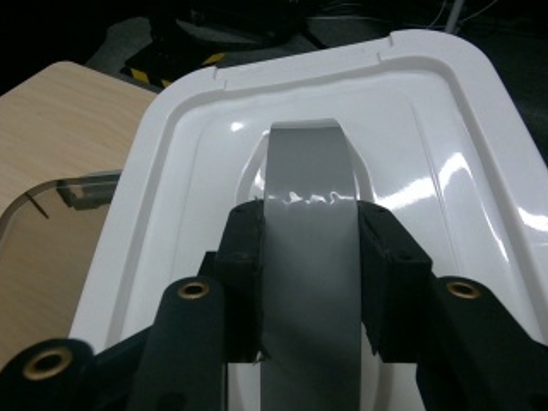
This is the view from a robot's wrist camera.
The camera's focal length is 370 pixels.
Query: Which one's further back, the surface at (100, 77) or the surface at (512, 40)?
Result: Probably the surface at (512, 40).
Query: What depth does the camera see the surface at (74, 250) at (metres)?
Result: It's roughly 0.32 m from the lens.
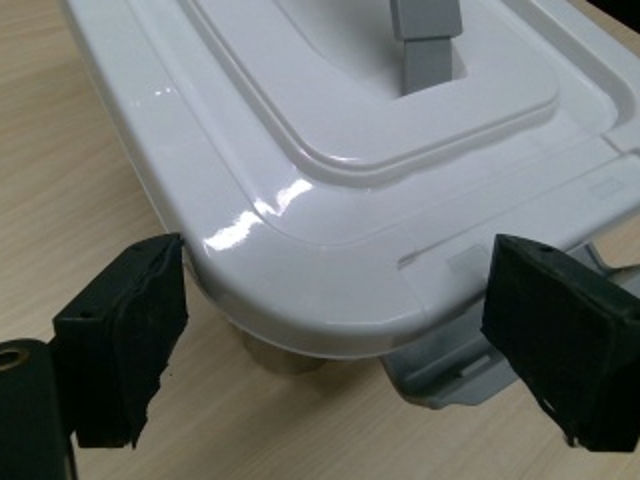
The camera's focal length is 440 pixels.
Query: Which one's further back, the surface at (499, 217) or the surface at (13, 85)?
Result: Probably the surface at (13, 85).
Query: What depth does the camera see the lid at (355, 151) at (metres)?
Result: It's roughly 0.13 m from the lens.
